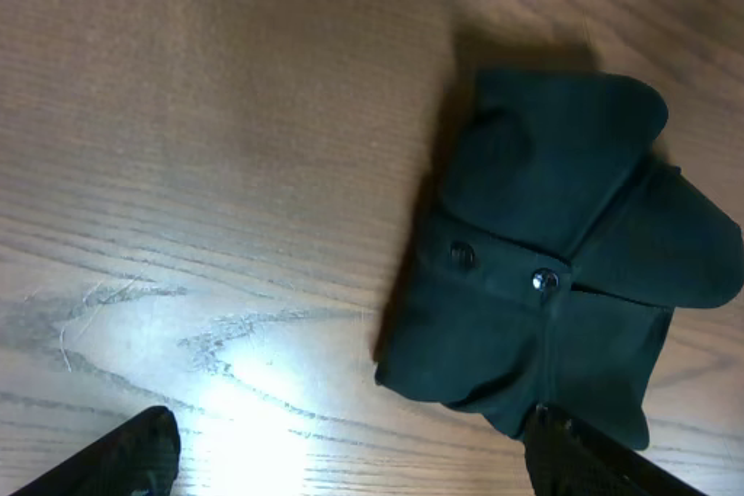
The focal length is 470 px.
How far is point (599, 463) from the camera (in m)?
0.072
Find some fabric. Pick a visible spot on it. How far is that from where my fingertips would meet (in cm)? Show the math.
Where the fingertips would meet: at (349, 430), depth ≈ 9.5 cm
Fabric: at (561, 205), depth ≈ 23.0 cm
Forward = object depth - fingertip depth = 23.0 - 9.5 = 13.5 cm
Right of the fingertips ≈ 10.2 cm
Down from the fingertips ≈ -6.2 cm
Distance = √(forward² + right² + down²) = √(13.5² + 10.2² + (-6.2)²) = 18.0 cm
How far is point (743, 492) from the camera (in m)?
0.409
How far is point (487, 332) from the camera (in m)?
0.256
